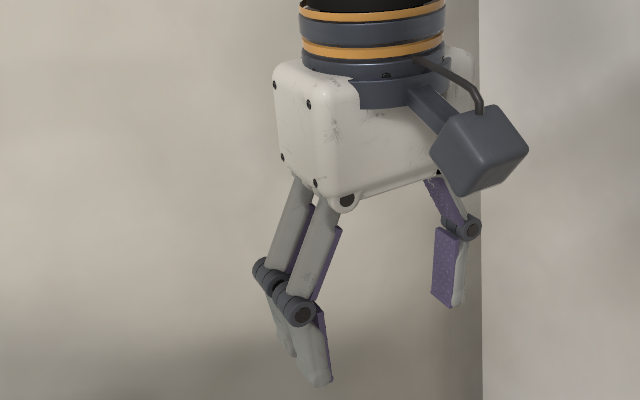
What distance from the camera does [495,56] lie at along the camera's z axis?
739mm

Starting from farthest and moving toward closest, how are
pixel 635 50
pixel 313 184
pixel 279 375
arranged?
1. pixel 279 375
2. pixel 635 50
3. pixel 313 184

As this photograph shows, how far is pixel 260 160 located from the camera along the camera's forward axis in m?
0.796

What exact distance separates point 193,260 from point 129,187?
5.51 inches

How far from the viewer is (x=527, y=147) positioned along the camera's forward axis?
20.7 cm

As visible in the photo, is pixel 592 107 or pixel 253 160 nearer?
pixel 592 107

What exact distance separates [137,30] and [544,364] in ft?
2.331

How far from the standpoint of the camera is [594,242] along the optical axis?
2.236 ft

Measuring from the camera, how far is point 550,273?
768 millimetres

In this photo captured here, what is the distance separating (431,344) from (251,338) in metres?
0.369

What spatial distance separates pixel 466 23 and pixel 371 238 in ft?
1.179

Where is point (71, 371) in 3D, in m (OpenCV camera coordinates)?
(-0.335, 0.231, 0.781)

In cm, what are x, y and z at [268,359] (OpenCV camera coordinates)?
(-8.2, 25.4, 92.2)

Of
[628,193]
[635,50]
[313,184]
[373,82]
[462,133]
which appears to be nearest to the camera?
[462,133]

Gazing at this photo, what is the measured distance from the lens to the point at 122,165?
0.716 m

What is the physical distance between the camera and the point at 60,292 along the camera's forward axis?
737mm

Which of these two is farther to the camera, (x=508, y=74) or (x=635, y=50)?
(x=508, y=74)

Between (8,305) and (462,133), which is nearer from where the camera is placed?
(462,133)

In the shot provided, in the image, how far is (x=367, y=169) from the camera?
0.827ft

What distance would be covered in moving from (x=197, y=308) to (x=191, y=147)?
0.240 metres

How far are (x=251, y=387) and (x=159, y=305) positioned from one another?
226 mm

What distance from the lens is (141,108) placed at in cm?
70.3

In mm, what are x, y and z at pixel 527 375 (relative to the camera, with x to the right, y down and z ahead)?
(317, 268, 884)
